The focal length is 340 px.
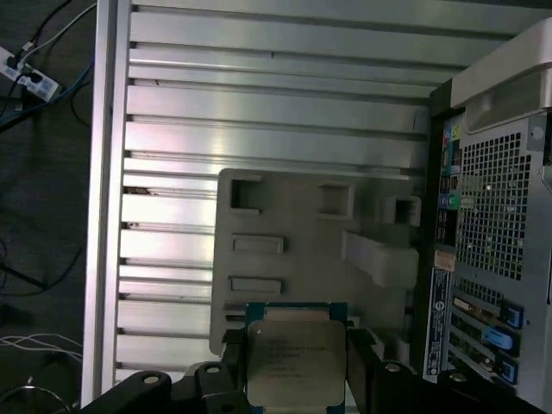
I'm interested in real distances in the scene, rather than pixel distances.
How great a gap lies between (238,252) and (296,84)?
0.195 metres

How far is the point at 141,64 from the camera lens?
0.371 metres

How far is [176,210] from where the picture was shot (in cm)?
37.8

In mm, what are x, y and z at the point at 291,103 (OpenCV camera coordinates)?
(17, -120, 377)

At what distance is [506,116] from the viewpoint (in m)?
0.269

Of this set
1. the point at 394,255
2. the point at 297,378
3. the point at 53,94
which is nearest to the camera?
the point at 297,378

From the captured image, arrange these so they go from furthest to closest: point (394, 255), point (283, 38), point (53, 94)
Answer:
point (53, 94), point (283, 38), point (394, 255)

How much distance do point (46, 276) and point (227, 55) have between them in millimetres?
1177

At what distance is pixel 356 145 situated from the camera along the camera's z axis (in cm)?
38.1

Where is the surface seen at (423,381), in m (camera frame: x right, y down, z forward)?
(0.046, 0.053, 0.106)

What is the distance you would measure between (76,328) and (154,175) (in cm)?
110.1

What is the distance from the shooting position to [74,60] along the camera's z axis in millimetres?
1160

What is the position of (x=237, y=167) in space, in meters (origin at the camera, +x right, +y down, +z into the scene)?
(-0.043, -0.048, 0.379)

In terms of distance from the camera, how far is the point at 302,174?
374 millimetres

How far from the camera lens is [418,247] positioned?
384mm

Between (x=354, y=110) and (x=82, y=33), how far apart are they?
1192mm

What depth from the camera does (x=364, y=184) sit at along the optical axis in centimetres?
37.8

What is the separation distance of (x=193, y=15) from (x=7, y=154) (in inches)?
45.39

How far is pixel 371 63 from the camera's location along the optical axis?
0.379m

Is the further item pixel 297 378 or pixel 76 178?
pixel 76 178

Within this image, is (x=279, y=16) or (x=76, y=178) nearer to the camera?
(x=279, y=16)

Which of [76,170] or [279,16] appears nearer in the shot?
[279,16]

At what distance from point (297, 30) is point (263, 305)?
0.333 metres
